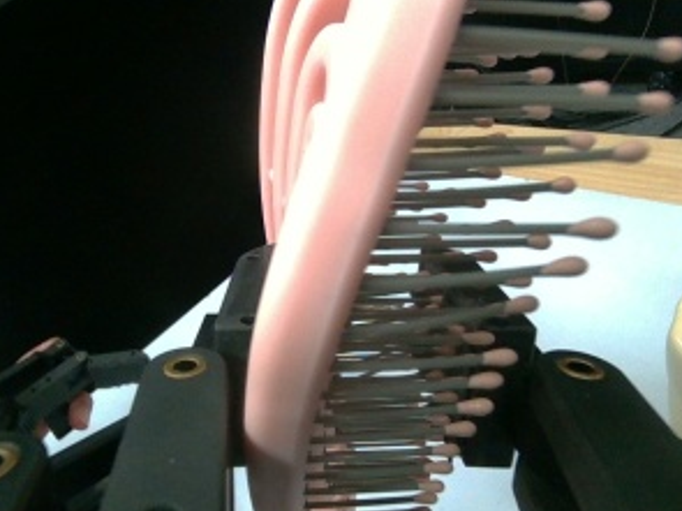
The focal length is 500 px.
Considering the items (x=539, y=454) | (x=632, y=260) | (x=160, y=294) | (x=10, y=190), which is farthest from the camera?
(x=160, y=294)

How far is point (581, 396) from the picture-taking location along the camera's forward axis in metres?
0.069

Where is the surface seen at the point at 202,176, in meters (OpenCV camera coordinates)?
(-0.332, -0.188, 1.177)

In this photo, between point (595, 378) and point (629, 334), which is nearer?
point (595, 378)

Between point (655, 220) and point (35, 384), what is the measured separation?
16.21 inches

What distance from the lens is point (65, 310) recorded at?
1.062 m

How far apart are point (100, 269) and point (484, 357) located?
3.807 ft

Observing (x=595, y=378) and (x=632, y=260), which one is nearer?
(x=595, y=378)

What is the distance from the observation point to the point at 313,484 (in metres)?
0.078

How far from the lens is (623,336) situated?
11.68 inches

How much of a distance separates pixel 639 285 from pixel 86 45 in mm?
1017

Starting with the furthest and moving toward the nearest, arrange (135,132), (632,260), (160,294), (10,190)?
1. (160,294)
2. (135,132)
3. (10,190)
4. (632,260)

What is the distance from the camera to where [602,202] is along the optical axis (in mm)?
382

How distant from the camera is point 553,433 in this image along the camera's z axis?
6.7 cm

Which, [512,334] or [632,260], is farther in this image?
[632,260]

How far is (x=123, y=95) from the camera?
3.341ft

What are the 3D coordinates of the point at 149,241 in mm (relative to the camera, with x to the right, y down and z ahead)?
(-449, -33, 1143)

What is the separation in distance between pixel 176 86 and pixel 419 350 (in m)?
1.138

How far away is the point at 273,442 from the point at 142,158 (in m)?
1.130

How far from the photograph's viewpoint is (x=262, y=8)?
1.134m

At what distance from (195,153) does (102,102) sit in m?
0.227

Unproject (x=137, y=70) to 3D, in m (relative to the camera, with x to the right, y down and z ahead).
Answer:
(-0.426, -0.387, 1.019)

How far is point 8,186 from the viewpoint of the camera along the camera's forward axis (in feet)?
3.052
